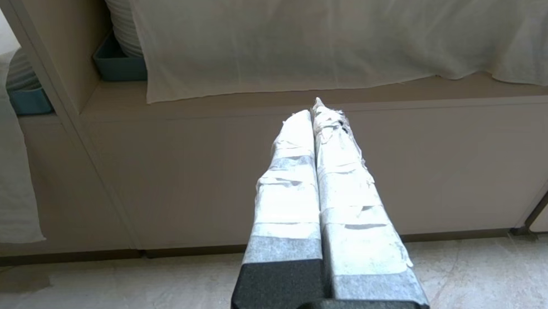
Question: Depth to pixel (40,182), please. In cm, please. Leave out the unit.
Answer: 60.8

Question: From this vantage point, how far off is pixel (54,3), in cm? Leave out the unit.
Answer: 46.6

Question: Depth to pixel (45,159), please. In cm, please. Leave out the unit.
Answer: 57.3

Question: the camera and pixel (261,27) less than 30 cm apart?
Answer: no

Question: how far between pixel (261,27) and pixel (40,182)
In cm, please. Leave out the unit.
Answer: 45.0

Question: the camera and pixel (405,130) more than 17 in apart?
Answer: yes

